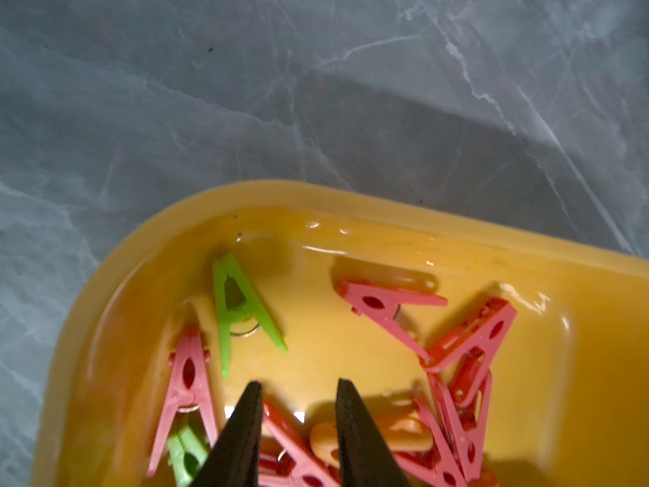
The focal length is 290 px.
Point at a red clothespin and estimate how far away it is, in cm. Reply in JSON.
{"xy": [188, 395], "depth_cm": 11.7}
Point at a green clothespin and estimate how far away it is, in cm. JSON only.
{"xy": [233, 312], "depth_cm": 12.2}
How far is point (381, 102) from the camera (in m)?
0.142
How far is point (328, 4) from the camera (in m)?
0.134
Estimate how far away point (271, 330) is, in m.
0.128
